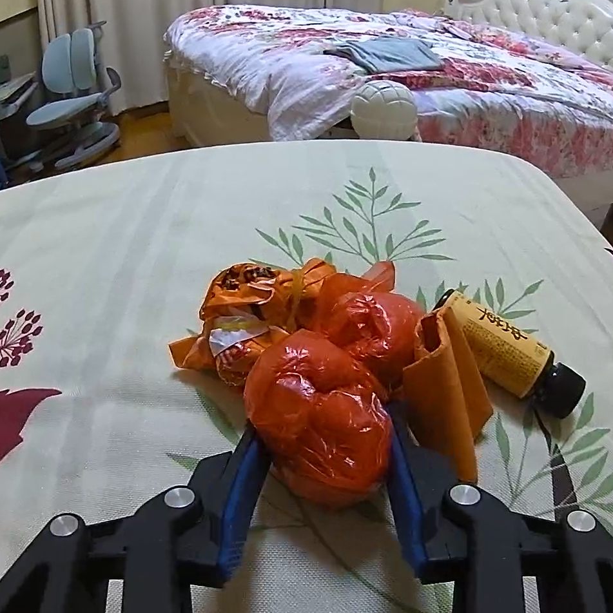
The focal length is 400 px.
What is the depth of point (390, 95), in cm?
44.2
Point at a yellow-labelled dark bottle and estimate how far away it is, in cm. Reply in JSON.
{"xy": [514, 360], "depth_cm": 13.7}
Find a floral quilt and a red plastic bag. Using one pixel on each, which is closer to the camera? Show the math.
Floral quilt: pixel (510, 93), depth ≈ 63.0 cm
Red plastic bag: pixel (317, 413), depth ≈ 9.8 cm
Comparison: 9.8 < 63.0
Closer to the camera: red plastic bag
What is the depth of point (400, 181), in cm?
26.6
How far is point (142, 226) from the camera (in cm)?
22.4
